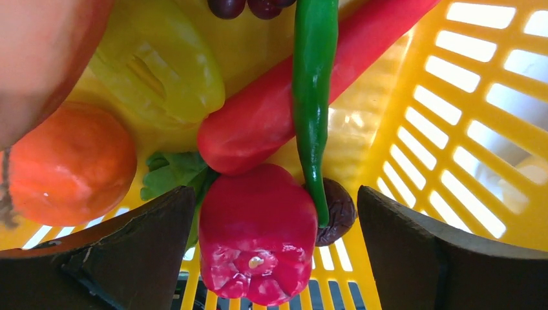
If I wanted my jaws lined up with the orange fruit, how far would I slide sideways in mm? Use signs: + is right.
-118
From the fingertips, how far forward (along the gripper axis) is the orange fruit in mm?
18
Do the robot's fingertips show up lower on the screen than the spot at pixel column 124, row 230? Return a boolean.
False
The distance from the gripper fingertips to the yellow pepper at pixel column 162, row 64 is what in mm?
85
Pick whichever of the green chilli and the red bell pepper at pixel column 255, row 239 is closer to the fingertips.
red bell pepper
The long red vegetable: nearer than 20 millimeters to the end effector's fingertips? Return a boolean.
False
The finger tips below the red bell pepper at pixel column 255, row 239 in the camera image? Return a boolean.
False
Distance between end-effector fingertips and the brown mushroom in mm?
63
